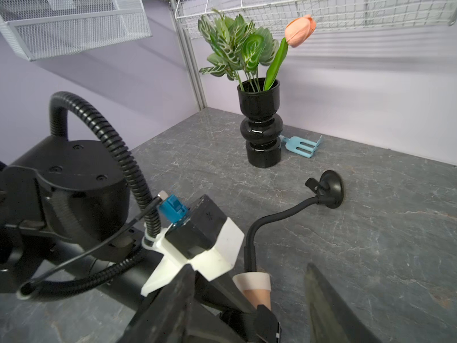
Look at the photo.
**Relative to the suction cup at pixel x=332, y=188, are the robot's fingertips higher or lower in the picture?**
Lower.

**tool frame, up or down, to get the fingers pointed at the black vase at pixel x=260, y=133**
down

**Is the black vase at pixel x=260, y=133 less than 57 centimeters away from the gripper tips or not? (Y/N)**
Y.

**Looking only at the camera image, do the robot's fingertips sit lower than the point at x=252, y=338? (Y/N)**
N.

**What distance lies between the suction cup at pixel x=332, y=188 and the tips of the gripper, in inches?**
12.0

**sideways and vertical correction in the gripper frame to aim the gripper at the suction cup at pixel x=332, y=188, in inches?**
right: 6.1; down: 4.1

